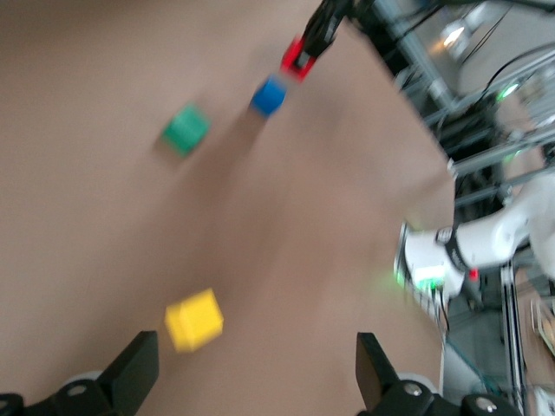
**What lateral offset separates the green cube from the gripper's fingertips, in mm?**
Left 136 millimetres

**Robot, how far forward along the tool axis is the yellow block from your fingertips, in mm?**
Around 263 millimetres

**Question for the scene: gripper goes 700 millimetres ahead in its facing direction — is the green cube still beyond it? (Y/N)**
N

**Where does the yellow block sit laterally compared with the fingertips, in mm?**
Left 102 millimetres

